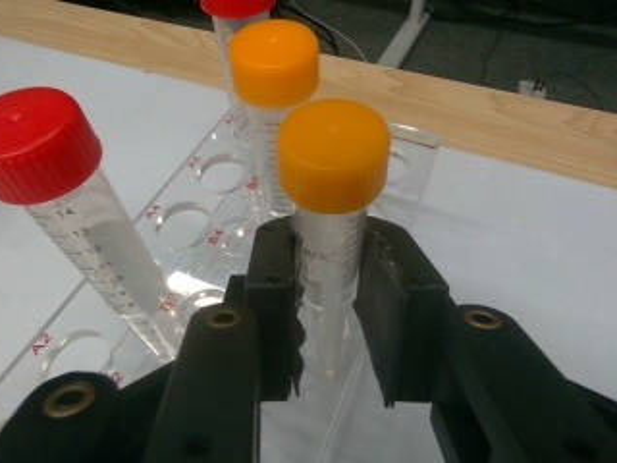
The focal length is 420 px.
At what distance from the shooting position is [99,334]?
0.11 m

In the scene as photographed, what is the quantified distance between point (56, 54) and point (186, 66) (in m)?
0.10

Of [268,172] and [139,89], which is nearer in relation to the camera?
[268,172]

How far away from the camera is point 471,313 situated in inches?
2.89

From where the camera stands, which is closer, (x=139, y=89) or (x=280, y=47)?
(x=280, y=47)

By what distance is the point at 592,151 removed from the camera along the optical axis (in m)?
0.27

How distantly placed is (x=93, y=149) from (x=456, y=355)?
7.2 cm

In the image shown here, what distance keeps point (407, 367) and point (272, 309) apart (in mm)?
28

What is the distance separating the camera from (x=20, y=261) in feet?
0.67

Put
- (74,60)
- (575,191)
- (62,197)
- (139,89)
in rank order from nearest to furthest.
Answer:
(62,197) → (575,191) → (139,89) → (74,60)

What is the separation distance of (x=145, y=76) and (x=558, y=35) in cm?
161.8

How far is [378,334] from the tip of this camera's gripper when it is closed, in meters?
0.03

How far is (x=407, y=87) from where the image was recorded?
31.7 centimetres

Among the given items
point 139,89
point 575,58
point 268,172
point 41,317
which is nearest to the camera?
point 268,172

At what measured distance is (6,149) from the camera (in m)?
0.06

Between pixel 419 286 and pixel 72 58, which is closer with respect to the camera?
pixel 419 286

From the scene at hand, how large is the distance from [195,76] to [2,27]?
0.733 ft

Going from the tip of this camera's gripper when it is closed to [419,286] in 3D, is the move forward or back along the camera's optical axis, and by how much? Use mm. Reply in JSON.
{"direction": "back", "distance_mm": 39}

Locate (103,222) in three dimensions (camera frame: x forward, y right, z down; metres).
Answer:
(0.084, -0.042, -0.002)

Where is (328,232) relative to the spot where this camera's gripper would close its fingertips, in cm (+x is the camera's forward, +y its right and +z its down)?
(-3.3, 0.1, -0.6)

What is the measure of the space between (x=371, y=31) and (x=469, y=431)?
1643mm

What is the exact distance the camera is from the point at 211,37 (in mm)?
367

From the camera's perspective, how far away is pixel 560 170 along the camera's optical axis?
264 mm

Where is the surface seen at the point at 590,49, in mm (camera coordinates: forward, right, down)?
(1410, 921, -596)

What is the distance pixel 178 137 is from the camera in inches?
10.13

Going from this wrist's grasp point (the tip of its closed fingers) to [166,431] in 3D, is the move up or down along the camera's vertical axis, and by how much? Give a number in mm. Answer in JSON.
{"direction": "down", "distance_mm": 16}

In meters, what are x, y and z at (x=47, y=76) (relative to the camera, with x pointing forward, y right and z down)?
(0.301, -0.195, -0.116)
